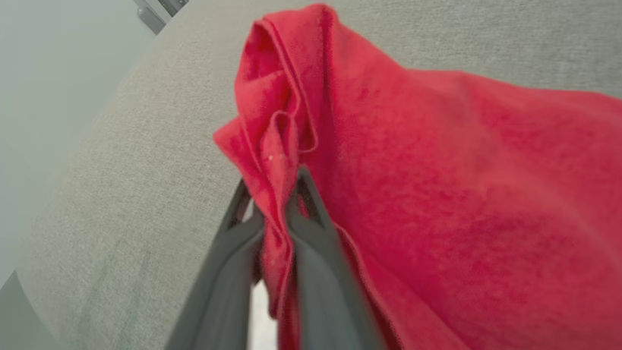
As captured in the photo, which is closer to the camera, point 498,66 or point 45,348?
point 498,66

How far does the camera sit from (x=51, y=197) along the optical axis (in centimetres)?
41.2

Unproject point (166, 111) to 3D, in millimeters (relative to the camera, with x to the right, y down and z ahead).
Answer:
(-150, -66, 372)

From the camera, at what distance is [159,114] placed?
0.377 metres

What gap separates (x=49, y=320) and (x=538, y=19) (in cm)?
44.2

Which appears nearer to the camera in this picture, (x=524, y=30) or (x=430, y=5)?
(x=524, y=30)

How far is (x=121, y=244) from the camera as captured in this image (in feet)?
1.009

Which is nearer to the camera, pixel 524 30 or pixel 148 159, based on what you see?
pixel 524 30

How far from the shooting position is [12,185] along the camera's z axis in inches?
36.53

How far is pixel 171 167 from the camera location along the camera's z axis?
12.55 inches

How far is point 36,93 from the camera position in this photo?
3.029ft

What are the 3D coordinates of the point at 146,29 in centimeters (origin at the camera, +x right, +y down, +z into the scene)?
(-49.5, -43.9, 104.6)

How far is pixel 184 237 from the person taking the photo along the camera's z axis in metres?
0.272

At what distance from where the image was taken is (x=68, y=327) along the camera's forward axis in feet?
0.989

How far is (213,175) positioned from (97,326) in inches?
5.96

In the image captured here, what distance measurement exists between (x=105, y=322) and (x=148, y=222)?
8.2 cm

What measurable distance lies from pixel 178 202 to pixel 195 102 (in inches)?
4.30

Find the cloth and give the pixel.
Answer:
[383,145]
